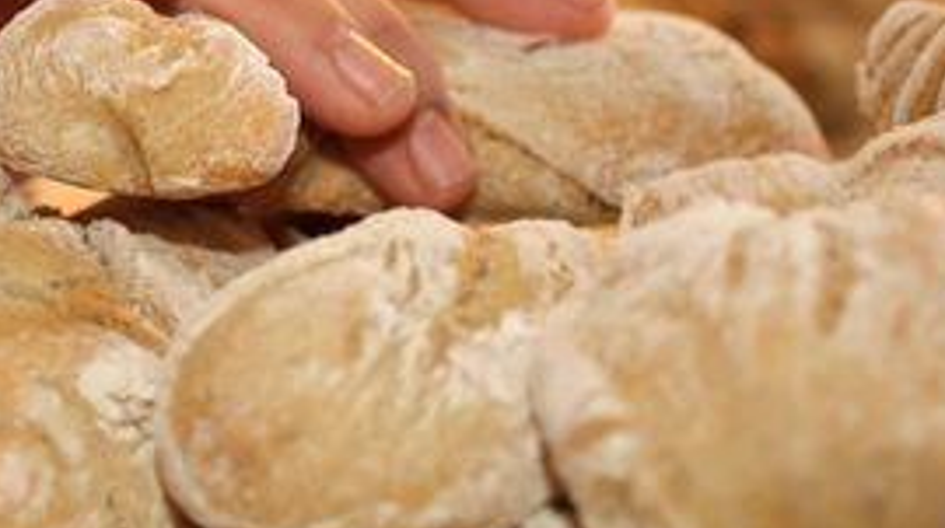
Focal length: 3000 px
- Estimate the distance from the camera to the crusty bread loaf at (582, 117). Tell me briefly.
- That's 599 mm.
